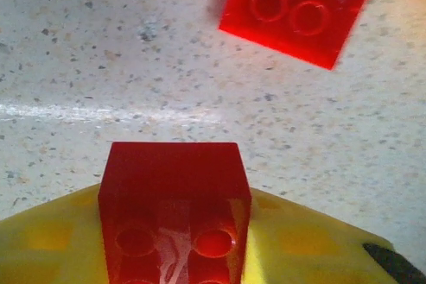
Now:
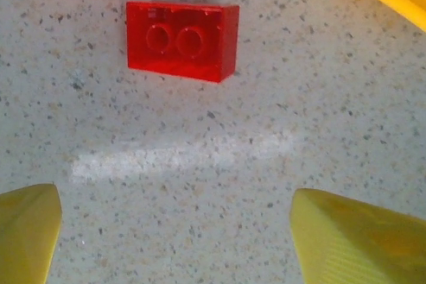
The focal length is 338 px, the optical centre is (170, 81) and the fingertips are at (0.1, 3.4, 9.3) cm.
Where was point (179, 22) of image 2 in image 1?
out of view
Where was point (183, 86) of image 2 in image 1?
[254, 61]
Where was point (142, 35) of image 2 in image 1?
out of view
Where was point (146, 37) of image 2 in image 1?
out of view
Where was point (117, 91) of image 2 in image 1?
[187, 53]
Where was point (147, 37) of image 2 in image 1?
[254, 0]
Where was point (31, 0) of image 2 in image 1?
out of view
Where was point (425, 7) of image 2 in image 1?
out of view
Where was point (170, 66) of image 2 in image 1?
[268, 39]
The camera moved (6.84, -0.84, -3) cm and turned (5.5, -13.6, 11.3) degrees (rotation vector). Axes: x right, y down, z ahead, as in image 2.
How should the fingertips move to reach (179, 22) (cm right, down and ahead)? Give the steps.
Same point in image 1: out of view, so can't triangulate
Estimated depth: about 14.6 cm
Right of the camera = (x - centre x) * depth / focal length = (179 - 170) * 14.6 / 338 = 0.4 cm
Down from the camera = (y - centre y) * depth / focal length = (22 - 81) * 14.6 / 338 = -2.5 cm
Offset = (right, down, depth) - fingertips = (0.4, -2.5, 14.6) - (0.1, 3.4, 9.3) = (0.3, -5.9, 5.3) cm
Between the fingers? no
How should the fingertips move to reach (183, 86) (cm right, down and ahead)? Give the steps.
Same point in image 1: (254, 61)
Lens distortion: small
Without the rotation = (254, 61) rotated by (-5.5, 13.6, -11.3) degrees = (342, 67)
Disparity in x = 342 - 183 = 159 px
Pixels from centre = 342 - 170 = 172 px
Depth = (focal length * move right - pixels from centre * move ahead) / disparity = (338 * 6.84 - 172 * (-3)) / 159 = (2311.92 - (-516)) / 159 = 2827.92 / 159 = 17.8 cm
Right of the camera = (x - centre x) * depth / focal length = (183 - 170) * 17.8 / 338 = 0.7 cm
Down from the camera = (y - centre y) * depth / focal length = (86 - 81) * 17.8 / 338 = 0.3 cm
Offset = (right, down, depth) - fingertips = (0.7, 0.3, 17.8) - (0.1, 3.4, 9.3) = (0.6, -3.1, 8.5) cm
Between the fingers? no
